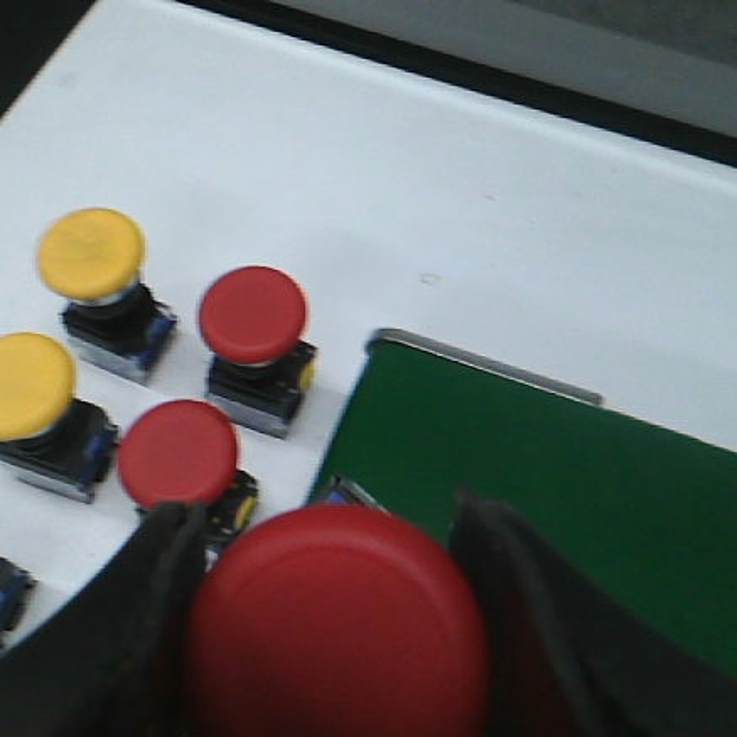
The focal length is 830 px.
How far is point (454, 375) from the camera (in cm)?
27.4
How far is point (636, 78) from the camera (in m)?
0.390
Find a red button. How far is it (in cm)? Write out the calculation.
Pixel: (336, 656)
Edge pixels: (186, 656), (486, 656)
Size in the image = 486 − 186 = 300 px
Real size ≈ 3.6 cm
Distance = focal length × real size / size in the image = 830 × 3.6 / 300 = 10.0 cm
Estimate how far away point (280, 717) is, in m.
0.095
